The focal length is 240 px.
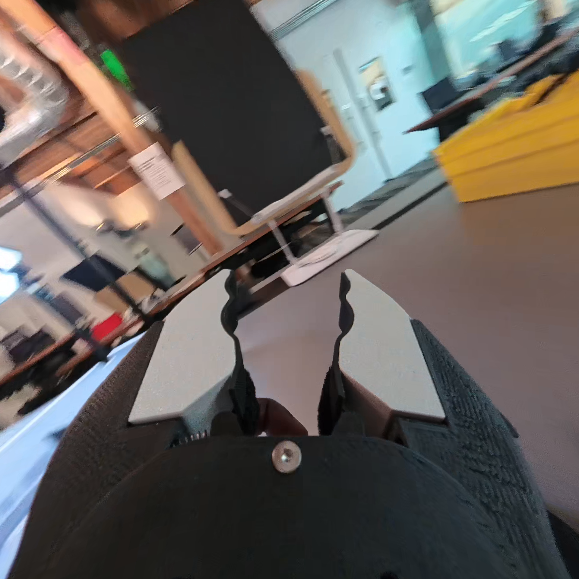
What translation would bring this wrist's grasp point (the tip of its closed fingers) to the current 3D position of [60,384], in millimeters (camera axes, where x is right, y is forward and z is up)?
(-1864, 1831, -783)

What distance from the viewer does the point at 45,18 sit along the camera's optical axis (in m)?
1.836

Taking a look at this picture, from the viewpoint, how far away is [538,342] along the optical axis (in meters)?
0.166

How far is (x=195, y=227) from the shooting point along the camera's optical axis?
8.576 ft

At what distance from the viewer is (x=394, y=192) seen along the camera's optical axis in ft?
12.677

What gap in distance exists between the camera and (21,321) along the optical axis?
4245 millimetres

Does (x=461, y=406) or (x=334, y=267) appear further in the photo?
(x=334, y=267)

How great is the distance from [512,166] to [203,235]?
8.754 ft

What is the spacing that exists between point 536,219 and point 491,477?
1.167 feet

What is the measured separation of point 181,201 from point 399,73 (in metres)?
4.761

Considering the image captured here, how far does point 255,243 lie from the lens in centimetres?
188.9

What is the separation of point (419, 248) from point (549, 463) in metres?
0.300

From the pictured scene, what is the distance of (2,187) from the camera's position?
3.678 meters

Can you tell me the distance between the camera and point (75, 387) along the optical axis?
1.141 feet

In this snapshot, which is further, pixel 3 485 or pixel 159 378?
pixel 3 485

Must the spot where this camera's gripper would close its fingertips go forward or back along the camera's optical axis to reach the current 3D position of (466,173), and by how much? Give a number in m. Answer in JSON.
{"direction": "forward", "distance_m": 0.240}

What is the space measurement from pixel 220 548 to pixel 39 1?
3.340m

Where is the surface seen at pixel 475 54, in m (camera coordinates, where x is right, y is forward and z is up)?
(3.103, 4.048, 3.922)

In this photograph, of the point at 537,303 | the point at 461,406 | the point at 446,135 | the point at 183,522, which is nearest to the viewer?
the point at 183,522

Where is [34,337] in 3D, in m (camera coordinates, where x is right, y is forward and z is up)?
(-2.725, 2.593, -0.510)

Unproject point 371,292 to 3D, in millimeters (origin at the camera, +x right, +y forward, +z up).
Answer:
(35, 105, -1)

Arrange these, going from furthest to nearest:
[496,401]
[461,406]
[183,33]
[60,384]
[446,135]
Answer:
[446,135] > [60,384] > [183,33] > [496,401] > [461,406]

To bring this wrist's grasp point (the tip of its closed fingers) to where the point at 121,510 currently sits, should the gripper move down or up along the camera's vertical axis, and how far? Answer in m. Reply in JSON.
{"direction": "down", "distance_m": 0.048}

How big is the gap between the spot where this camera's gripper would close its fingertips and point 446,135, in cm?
281.1

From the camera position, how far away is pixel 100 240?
440.0cm

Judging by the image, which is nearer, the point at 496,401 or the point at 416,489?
the point at 416,489

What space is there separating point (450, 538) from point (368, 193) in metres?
5.445
